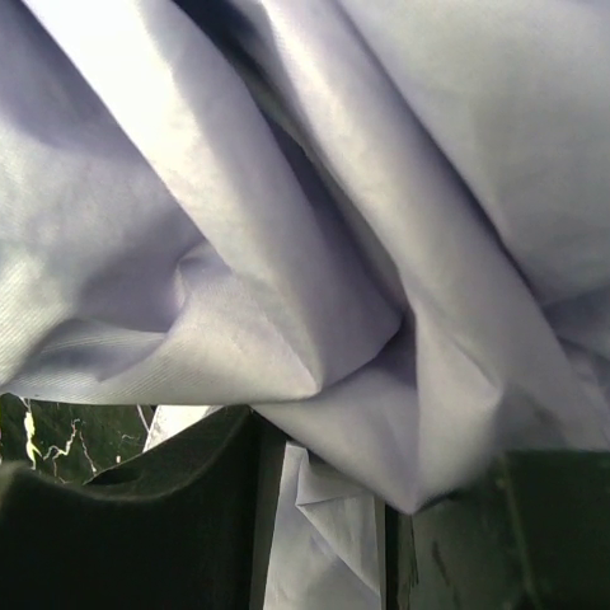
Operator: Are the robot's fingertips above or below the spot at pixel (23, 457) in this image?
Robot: above
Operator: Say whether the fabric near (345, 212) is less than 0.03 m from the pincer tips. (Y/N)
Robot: N
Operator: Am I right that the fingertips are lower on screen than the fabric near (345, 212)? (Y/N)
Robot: Y
